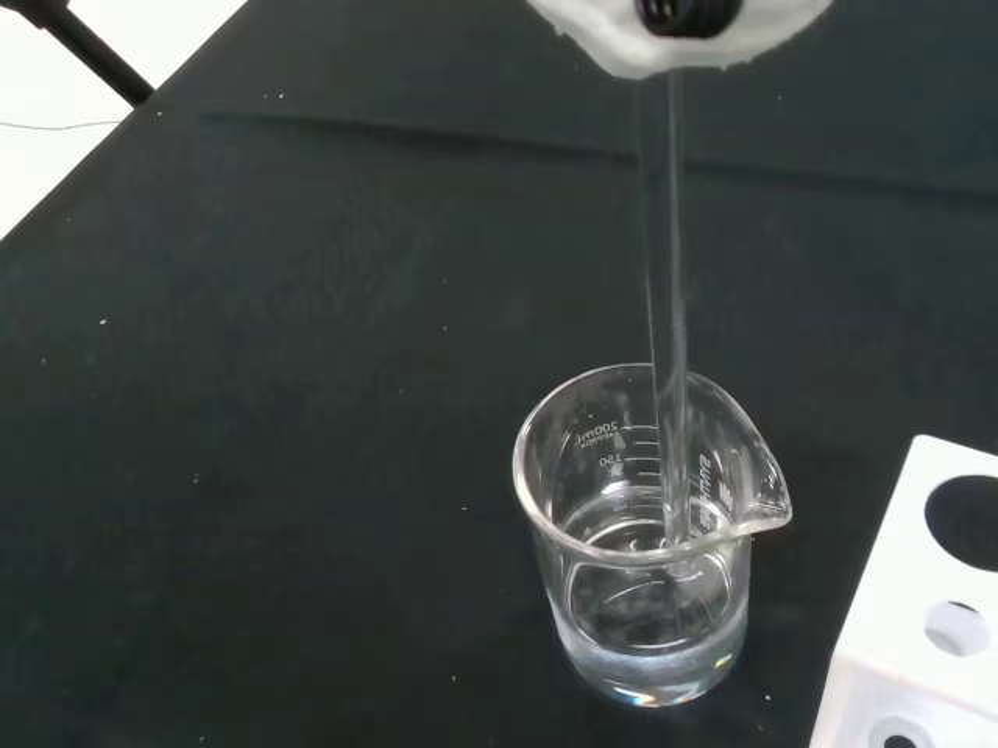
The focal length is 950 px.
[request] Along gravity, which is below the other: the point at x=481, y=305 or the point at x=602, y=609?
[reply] the point at x=481, y=305
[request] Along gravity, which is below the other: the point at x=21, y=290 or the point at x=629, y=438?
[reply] the point at x=21, y=290
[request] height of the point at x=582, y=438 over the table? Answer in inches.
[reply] roughly 3.0 inches
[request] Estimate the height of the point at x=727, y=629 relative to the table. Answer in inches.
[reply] roughly 1.3 inches
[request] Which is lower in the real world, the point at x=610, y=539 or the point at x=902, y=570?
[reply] the point at x=610, y=539
